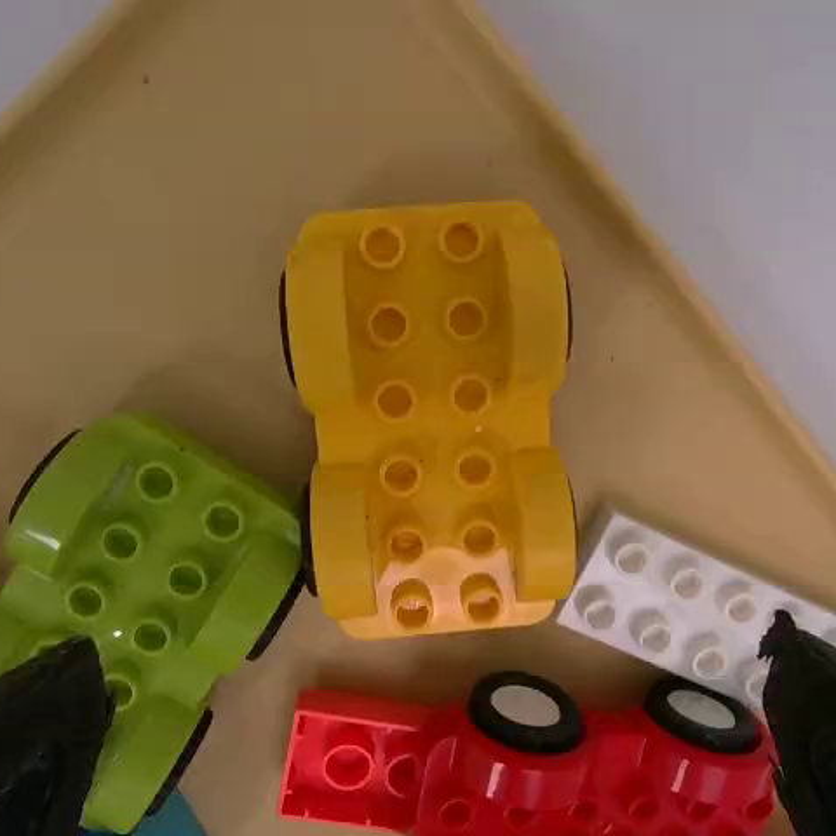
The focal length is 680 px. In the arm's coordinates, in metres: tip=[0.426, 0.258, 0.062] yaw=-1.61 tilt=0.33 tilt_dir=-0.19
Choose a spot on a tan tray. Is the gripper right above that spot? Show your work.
Tan tray: at (211, 131)
Spot straight below the gripper: (424, 548)
Error right in the picture ≈ -0.047 m
Error up in the picture ≈ 0.092 m
Picture right, in the arm's axes = (cos(yaw), sin(yaw)) = (cos(-1.61), sin(-1.61)) = (-0.039, -0.999)
Picture up, in the arm's axes = (-sin(yaw), cos(yaw)) = (0.999, -0.039)
Move = error right × picture right + error up × picture up = -0.047 × (-0.039, -0.999) + 0.092 × (0.999, -0.039) = (0.094, 0.043) m
Target = tip + move = (0.426, 0.258) + (0.094, 0.043) = (0.520, 0.301) m
Length of the move = √(0.094² + 0.043²) = 0.103 m
Lined up (within 0.02 m)? 0.103 ≥ 0.02, so no
